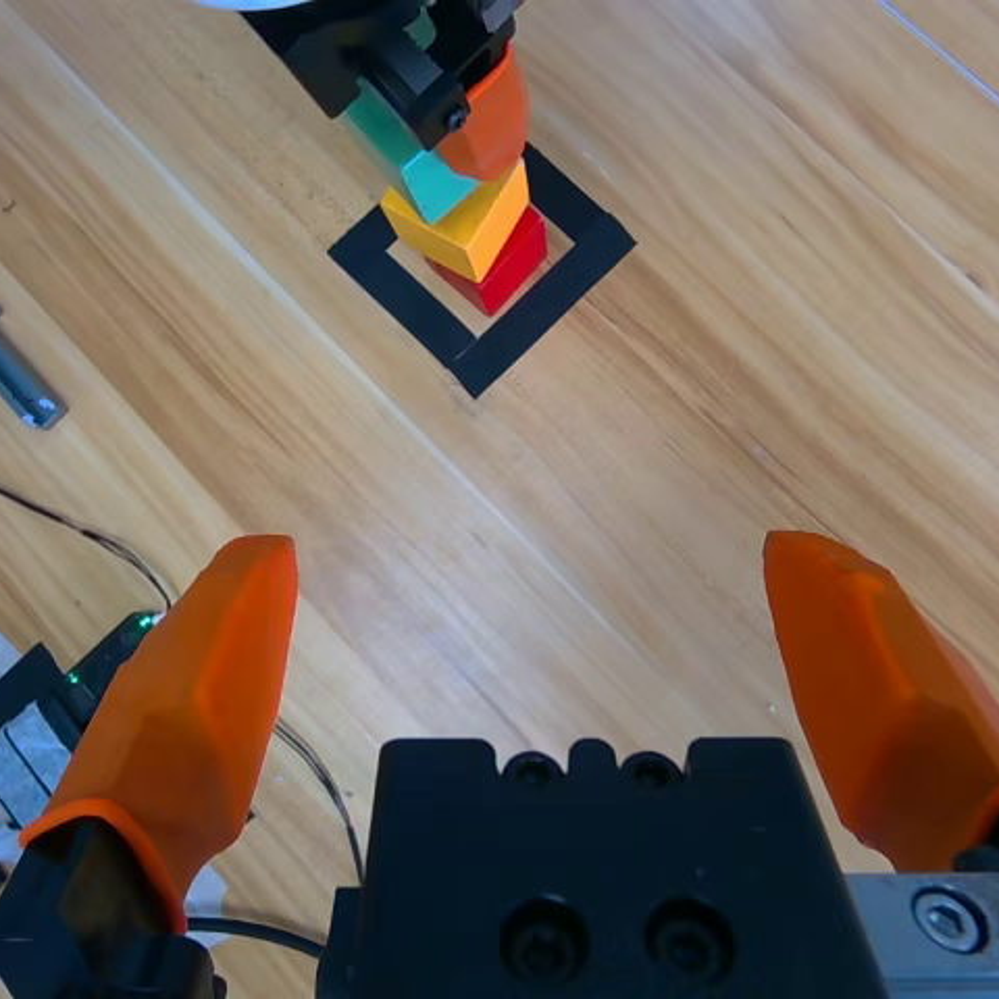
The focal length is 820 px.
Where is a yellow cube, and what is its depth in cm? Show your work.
Position in the image: (469, 238)
Edge pixels: (404, 242), (520, 215)
Span in the image = √((520 - 404)² + (242 - 215)²) = 119 px
Real span ≈ 4.7 cm
Depth = focal length · real span / span in the image = 820 · 4.7 / 119 = 32.4 cm
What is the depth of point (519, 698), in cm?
36.0
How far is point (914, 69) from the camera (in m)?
0.360
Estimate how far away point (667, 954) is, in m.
0.072
